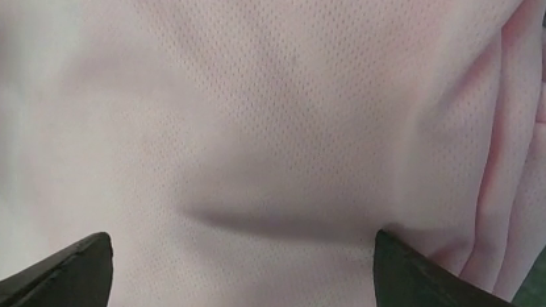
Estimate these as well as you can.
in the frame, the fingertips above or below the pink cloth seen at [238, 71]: below
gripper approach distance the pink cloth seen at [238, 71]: 2.9 cm
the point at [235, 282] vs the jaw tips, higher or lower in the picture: lower
